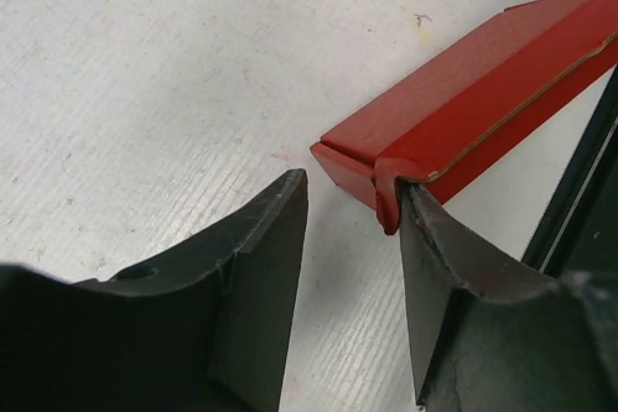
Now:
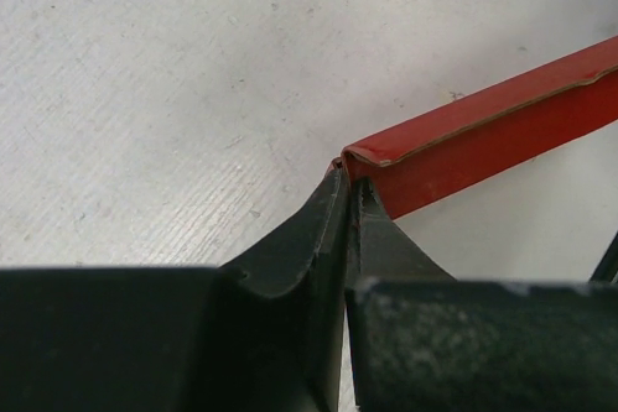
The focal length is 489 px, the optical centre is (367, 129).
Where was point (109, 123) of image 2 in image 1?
[86, 65]
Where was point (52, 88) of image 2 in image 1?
[26, 36]
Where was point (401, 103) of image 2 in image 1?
[368, 28]
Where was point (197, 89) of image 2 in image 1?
[170, 28]
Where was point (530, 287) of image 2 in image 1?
on the gripper
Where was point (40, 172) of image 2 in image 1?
[22, 117]
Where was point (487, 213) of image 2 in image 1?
hidden
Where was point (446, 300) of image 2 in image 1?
on the gripper
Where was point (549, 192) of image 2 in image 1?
hidden
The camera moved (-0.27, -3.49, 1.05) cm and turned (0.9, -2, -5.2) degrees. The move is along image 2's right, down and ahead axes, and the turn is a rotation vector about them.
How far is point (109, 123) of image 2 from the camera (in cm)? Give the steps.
Same point in image 1: (86, 65)
Lens distortion: small
With the camera's turn undone = (86, 65) rotated by (-0.9, 2, 5.2) degrees = (115, 50)
Shift in y = 50 - 123 = -73 px
Pixels from centre = 50 - 129 = -79 px
Depth = (focal length * move down - pixels from centre * move ahead) / shift = (489 * (-3.49) - (-79) * 1.05) / (-73) = (-1706.61 - (-82.95)) / (-73) = -1623.66 / (-73) = 22.2 cm
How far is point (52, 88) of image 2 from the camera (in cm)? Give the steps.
Same point in image 1: (26, 36)
Lens distortion: small
With the camera's turn undone = (26, 36) rotated by (-0.9, 2, 5.2) degrees = (61, 17)
Shift in y = 17 - 88 = -71 px
Pixels from centre = 17 - 129 = -112 px
Depth = (focal length * move down - pixels from centre * move ahead) / shift = (489 * (-3.49) - (-112) * 1.05) / (-71) = (-1706.61 - (-117.6)) / (-71) = -1589.01 / (-71) = 22.4 cm
